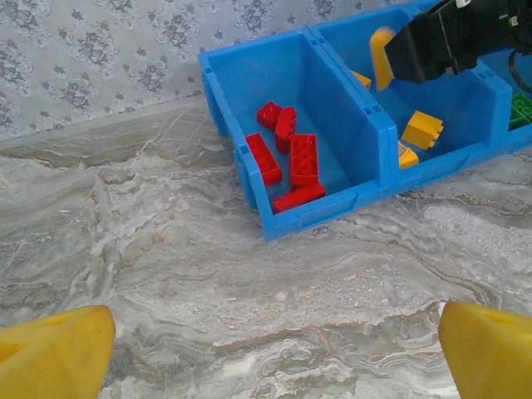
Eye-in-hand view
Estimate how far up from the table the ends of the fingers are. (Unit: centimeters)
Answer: I'd estimate 26.7cm.
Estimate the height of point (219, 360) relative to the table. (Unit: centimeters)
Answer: Its height is 0.0cm.
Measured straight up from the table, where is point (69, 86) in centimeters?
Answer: Its height is 5.2cm.
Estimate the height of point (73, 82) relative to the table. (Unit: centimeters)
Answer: Its height is 5.7cm.
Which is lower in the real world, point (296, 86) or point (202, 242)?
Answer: Point (202, 242) is lower.
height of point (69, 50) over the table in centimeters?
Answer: It's 10.3cm up.
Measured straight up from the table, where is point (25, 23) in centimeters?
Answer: It's 14.5cm up.
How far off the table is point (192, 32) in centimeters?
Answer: It's 9.3cm up.
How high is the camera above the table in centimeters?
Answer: It's 36.4cm up.
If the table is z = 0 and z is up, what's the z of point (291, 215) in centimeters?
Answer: Its height is 5.5cm.
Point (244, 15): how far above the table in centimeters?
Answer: Its height is 10.1cm.
